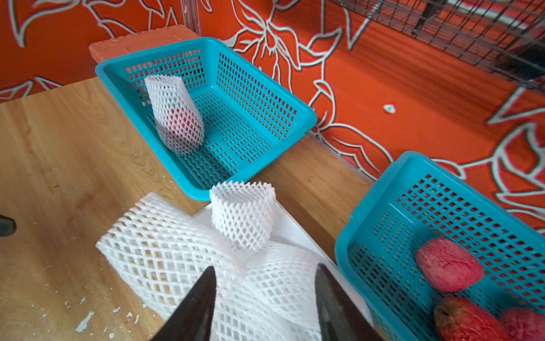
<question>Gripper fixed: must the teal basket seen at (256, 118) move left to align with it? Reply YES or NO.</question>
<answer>NO</answer>
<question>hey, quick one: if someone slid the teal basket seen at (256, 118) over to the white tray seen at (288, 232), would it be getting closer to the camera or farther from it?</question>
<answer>Closer</answer>
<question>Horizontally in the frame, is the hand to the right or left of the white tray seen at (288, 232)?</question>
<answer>Left</answer>
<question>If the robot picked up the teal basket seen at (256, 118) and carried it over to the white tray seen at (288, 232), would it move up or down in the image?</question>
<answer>Down</answer>
